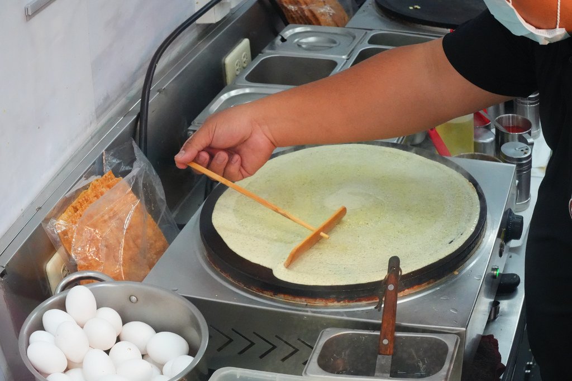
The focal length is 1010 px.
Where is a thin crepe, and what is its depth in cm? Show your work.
Pixel: (372, 217)
Edges: (212, 219), (477, 206)
Apparent size = sqrt((477 - 212)**2 + (219 - 206)**2) = 265 px
Physical size ~ 36.7 cm
Distance from the camera = focal length * physical size / apparent size = 1010 * 36.7 / 265 = 139.9 cm
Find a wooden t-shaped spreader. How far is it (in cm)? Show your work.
Pixel: (272, 207)
Edges: (187, 163), (329, 237)
Apparent size = sqrt((329 - 187)**2 + (237 - 163)**2) = 160 px
Physical size ~ 21.4 cm
Distance from the camera = focal length * physical size / apparent size = 1010 * 21.4 / 160 = 135.1 cm
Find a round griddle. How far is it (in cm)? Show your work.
Pixel: (332, 292)
Edges: (215, 267), (480, 237)
Apparent size = sqrt((480 - 215)**2 + (267 - 237)**2) = 267 px
Physical size ~ 34.1 cm
Distance from the camera = focal length * physical size / apparent size = 1010 * 34.1 / 267 = 129.0 cm
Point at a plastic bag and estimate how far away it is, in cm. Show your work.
Pixel: (115, 218)
Edges: (82, 269), (149, 163)
Apparent size = sqrt((149 - 82)**2 + (269 - 163)**2) = 125 px
Physical size ~ 18.2 cm
Distance from the camera = focal length * physical size / apparent size = 1010 * 18.2 / 125 = 147.1 cm
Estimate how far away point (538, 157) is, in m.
1.99
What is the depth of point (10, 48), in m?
1.37
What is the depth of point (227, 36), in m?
1.99
